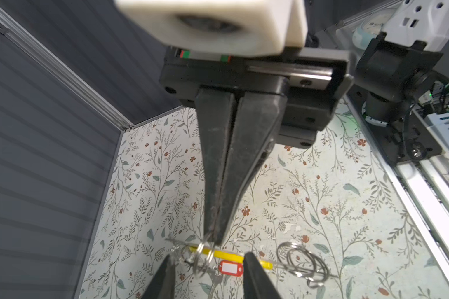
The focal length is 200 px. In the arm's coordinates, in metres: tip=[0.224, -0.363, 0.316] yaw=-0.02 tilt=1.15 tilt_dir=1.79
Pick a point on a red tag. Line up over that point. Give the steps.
Red tag: at (232, 269)
Where the gripper would land: (296, 291)
Gap right in the picture ≈ -0.105 m
Gap up in the picture ≈ 0.037 m
Picture right, in the arm's axes = (cos(yaw), sin(yaw)) = (cos(-0.02), sin(-0.02)) = (1.000, -0.020)
Picture up, in the arm's axes = (-sin(yaw), cos(yaw)) = (0.020, 1.000)
Move = gap right · picture right + gap up · picture up = -0.105 · (1.000, -0.020) + 0.037 · (0.020, 1.000) = (-0.104, 0.039) m
New position = tip + move = (0.224, -0.363) + (-0.104, 0.039) = (0.120, -0.324) m
Length of the move = √((-0.104)² + 0.039²) = 0.111 m
Lined up before moving (within 0.02 m)? 0.111 ≥ 0.02, so no
